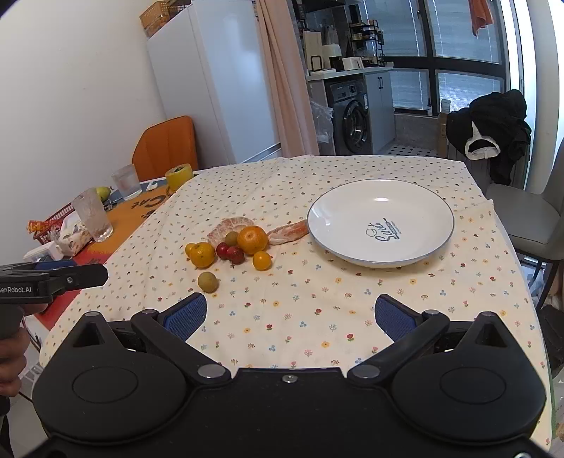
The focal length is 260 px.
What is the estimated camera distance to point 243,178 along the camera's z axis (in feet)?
2.096

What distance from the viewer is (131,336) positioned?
0.248 ft

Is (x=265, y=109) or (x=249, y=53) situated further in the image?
(x=265, y=109)

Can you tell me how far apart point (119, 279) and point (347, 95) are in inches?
73.99

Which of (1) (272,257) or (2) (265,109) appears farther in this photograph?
(2) (265,109)

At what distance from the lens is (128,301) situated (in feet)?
1.126

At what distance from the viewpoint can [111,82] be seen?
1007mm

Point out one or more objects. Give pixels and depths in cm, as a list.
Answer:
- flowered tablecloth [317, 299]: 28.9 cm

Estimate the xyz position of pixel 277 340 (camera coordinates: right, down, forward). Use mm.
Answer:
(-14, 112, 258)

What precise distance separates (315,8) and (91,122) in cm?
203.8

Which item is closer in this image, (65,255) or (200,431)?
(200,431)

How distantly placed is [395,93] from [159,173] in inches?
98.16

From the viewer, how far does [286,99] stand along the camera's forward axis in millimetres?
1269

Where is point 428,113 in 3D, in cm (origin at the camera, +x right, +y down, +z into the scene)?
(144.9, -125.5, 228.7)

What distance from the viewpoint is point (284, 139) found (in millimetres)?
1377

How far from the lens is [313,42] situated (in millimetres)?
1459

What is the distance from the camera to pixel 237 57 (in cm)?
101.8

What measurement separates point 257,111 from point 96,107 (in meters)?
0.899
